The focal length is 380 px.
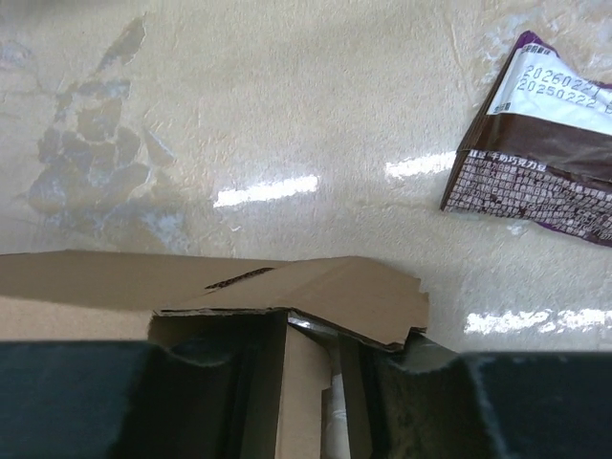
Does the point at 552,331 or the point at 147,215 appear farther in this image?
the point at 147,215

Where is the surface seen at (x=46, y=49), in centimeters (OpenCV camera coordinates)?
(-13.9, -9.7, 19.4)

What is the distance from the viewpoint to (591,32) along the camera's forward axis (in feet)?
0.40

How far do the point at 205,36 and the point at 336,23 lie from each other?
0.06m

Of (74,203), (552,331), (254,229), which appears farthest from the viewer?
(74,203)

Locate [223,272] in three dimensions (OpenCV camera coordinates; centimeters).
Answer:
(-3.2, 1.3, 13.5)

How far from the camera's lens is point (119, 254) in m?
0.18

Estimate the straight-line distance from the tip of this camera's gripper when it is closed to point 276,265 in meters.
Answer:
0.01

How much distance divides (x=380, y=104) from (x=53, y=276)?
130 millimetres

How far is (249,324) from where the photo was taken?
91 mm

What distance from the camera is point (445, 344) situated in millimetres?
142

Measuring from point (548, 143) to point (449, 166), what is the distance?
0.115ft

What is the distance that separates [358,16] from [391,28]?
1.4cm

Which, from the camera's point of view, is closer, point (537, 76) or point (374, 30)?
point (537, 76)

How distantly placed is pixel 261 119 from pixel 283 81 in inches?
0.70

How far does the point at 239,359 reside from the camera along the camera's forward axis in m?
0.07

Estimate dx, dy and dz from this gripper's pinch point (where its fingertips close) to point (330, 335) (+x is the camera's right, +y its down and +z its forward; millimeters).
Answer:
(8, 23, 5)

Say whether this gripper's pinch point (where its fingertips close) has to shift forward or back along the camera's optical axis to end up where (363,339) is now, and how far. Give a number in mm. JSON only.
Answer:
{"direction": "back", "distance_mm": 68}

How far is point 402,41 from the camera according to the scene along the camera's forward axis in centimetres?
14.0

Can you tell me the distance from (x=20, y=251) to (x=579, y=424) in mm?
258

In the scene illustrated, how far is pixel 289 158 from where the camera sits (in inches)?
6.16

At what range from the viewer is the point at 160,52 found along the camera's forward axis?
0.567ft

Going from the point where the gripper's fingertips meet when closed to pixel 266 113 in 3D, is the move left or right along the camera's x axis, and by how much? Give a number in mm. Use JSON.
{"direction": "left", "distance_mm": 19}

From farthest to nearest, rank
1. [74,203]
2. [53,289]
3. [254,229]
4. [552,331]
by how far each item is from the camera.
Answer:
[74,203], [254,229], [552,331], [53,289]

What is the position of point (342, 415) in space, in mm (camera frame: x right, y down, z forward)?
(12, 76, 157)

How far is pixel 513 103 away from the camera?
0.369 ft
